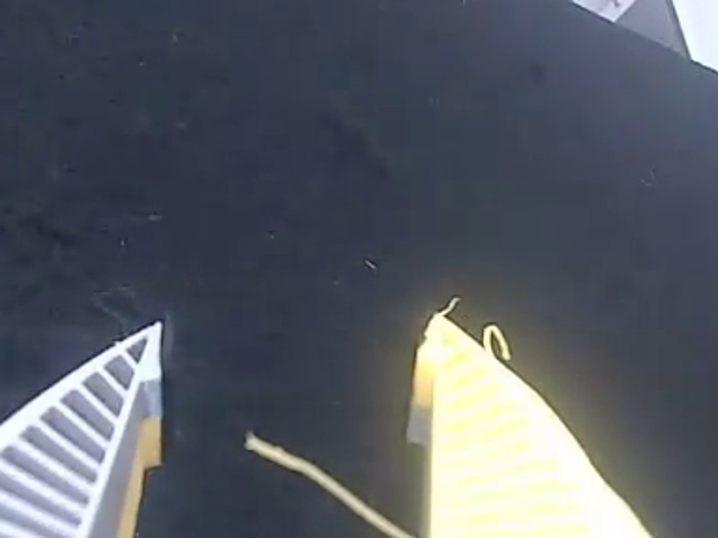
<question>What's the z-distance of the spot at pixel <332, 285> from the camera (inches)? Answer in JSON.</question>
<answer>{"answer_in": 10.8}</answer>
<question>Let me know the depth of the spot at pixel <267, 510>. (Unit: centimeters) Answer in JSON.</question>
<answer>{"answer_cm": 22.0}</answer>
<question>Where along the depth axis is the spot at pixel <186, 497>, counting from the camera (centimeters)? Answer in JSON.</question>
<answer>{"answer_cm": 21.2}</answer>
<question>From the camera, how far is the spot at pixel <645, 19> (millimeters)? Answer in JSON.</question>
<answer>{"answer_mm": 1362}</answer>
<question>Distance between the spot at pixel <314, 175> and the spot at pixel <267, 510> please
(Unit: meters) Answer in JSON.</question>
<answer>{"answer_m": 0.127}</answer>
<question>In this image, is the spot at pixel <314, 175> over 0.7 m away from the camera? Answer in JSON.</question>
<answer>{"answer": false}</answer>
